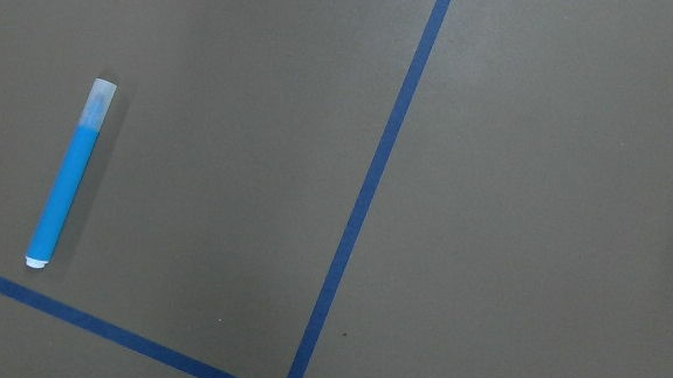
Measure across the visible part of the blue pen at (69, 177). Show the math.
Actual size ≈ 13.3 cm
Opposite edges: (34, 267), (107, 81)
Size in pixels = √((107 − 34)² + (267 − 81)²) = 200 px
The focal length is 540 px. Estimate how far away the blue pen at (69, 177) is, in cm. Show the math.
Distance = focal length × actual size / size in pixels = 540 × 13.3 / 200 = 35.9 cm
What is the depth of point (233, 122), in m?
0.387
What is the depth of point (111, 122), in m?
0.383
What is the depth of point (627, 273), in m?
0.380
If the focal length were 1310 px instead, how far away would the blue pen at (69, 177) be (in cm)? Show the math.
Distance = focal length × actual size / size in pixels = 1310 × 13.3 / 200 = 87.1 cm
